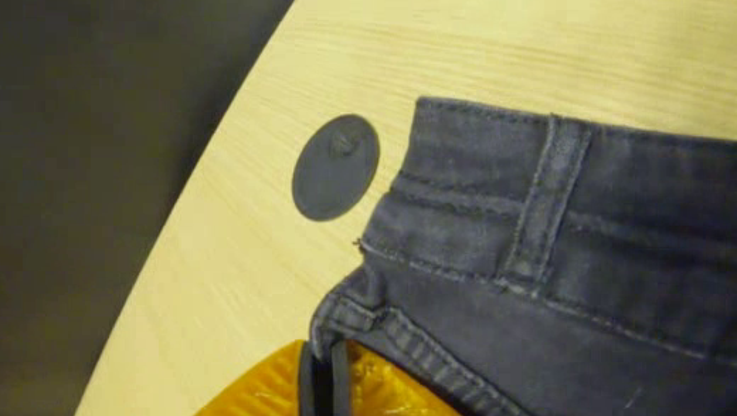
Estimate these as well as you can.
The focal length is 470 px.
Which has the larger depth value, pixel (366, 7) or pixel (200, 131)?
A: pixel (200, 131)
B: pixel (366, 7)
A: pixel (200, 131)
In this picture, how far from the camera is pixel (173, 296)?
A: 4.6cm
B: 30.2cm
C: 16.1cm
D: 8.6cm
B: 30.2cm
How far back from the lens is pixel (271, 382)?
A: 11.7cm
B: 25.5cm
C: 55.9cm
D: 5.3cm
A: 11.7cm
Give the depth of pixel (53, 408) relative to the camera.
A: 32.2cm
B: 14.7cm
A: 32.2cm
